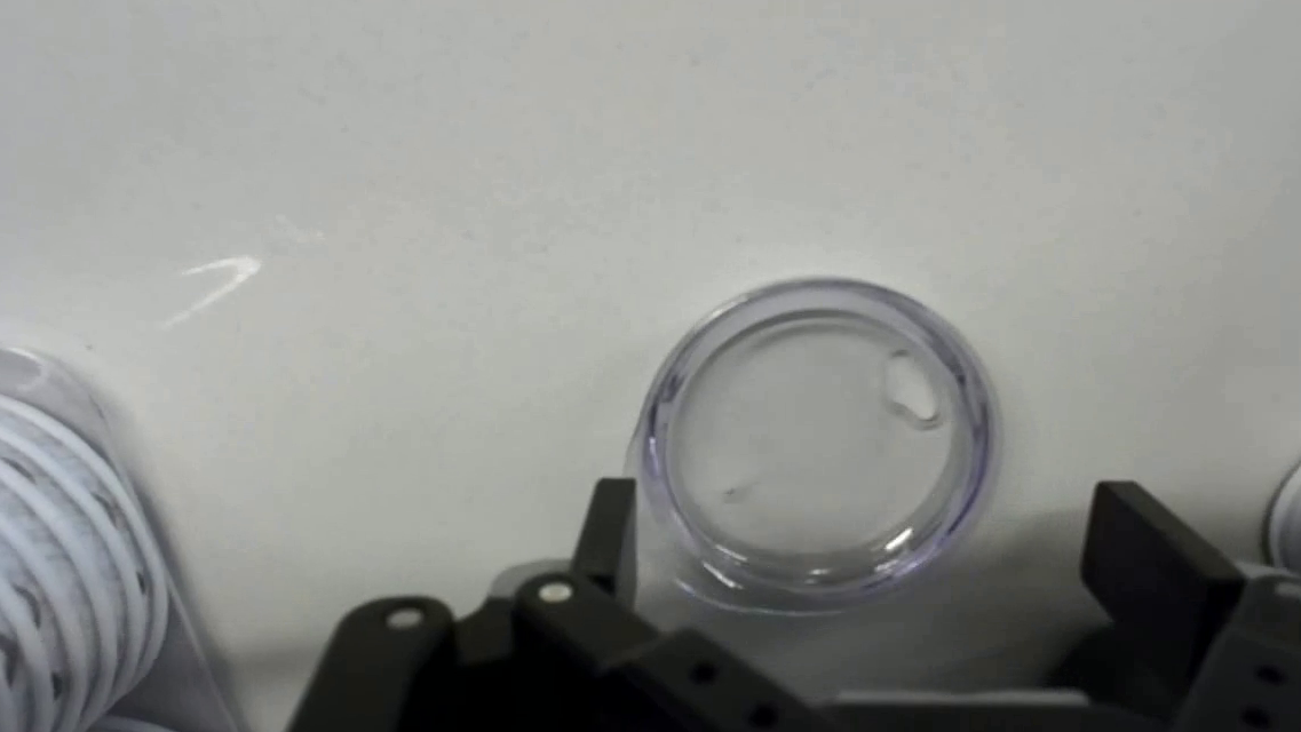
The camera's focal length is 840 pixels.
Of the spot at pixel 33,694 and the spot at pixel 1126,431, the spot at pixel 33,694 is higher.
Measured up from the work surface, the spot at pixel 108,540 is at 18 millimeters.
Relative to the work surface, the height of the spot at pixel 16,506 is 31 millimeters.
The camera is 179 millimeters above the work surface.
